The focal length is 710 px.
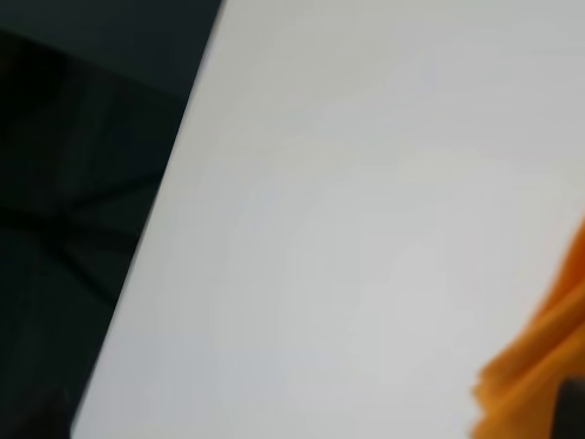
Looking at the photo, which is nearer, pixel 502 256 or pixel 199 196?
pixel 502 256

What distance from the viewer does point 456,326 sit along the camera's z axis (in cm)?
29.5

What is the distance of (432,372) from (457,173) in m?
0.085

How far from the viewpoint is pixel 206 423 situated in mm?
421

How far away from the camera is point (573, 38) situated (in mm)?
275

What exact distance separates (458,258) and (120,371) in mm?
302

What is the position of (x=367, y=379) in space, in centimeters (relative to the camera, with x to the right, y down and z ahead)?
(3.4, 7.4, 32.9)

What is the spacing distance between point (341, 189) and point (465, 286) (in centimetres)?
9.6

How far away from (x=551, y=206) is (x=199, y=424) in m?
0.252

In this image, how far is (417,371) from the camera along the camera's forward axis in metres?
0.306

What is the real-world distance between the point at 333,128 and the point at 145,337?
0.213 metres

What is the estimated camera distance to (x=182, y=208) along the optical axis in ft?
1.593

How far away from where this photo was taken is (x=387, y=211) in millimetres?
338

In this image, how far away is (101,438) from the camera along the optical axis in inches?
20.28

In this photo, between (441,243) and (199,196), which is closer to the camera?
(441,243)

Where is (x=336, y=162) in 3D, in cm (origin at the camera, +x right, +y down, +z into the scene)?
(2.3, -3.0, 37.3)

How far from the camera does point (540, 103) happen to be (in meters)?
0.282

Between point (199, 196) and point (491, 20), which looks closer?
point (491, 20)

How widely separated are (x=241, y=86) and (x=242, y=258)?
11.5 cm

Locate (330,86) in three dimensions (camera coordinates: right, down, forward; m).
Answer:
(0.021, -0.073, 0.389)

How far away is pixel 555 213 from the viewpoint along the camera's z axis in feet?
0.882
